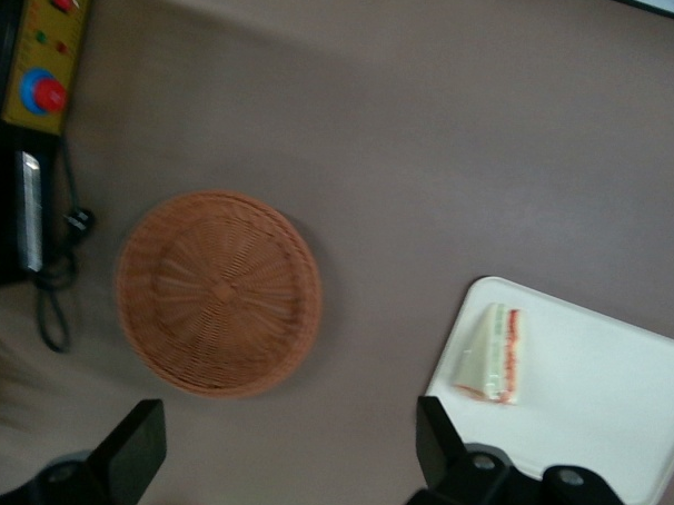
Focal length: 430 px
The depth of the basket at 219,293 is 640 mm.
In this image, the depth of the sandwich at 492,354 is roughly 576 mm.
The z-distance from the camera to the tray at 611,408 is 621 mm.
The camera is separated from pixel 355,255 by 633 mm.
